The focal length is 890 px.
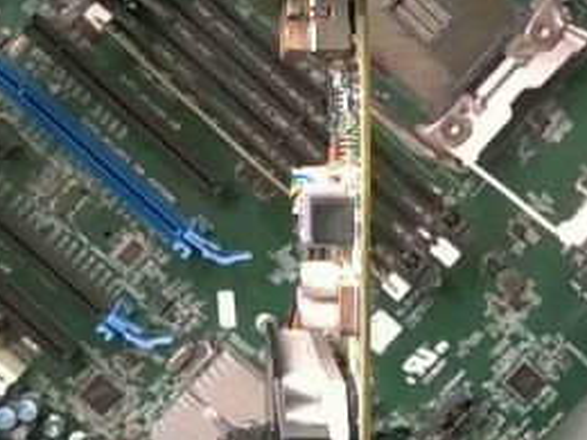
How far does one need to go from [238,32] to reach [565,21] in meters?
0.117

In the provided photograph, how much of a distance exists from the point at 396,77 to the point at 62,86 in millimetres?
120

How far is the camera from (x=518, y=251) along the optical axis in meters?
0.331

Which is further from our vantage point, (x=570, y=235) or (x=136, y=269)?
(x=136, y=269)

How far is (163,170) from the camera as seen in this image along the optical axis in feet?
1.055

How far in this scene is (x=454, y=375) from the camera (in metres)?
0.337

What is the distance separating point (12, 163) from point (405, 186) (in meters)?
0.143

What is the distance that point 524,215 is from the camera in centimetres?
33.0

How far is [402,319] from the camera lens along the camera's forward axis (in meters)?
0.333

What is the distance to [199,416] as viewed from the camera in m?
0.328

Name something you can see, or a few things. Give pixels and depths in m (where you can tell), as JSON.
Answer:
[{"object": "gpu", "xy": [330, 201]}, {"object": "motherboard", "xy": [116, 86], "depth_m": 0.311}]

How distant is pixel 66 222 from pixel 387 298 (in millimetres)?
121

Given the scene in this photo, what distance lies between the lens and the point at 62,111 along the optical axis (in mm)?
317

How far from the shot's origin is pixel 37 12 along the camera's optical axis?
308 mm

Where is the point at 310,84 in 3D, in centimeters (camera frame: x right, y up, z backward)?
(0.6, 4.9, -31.7)

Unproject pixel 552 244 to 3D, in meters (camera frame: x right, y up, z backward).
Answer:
(0.095, -0.009, -0.331)

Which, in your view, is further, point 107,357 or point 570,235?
point 107,357
